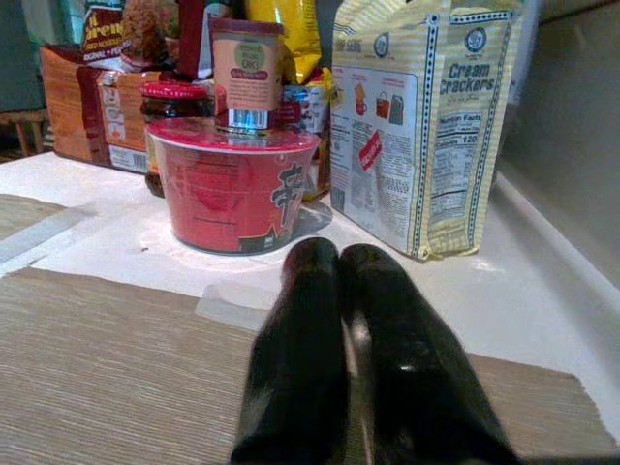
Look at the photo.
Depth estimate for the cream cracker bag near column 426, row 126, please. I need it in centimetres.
27 cm.
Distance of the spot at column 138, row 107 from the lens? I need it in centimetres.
42 cm.
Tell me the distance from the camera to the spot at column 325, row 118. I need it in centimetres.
39 cm.
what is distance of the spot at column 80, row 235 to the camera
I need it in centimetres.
30 cm.
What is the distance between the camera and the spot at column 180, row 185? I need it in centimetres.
28 cm.
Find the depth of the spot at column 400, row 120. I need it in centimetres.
28 cm.
